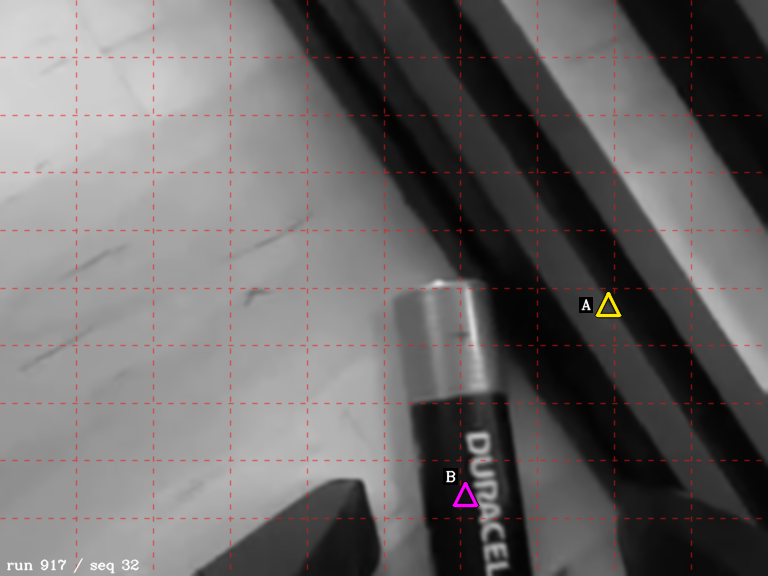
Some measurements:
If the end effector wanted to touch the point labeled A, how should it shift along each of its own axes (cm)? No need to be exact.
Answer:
1 to the right, 3 up and 1 forward
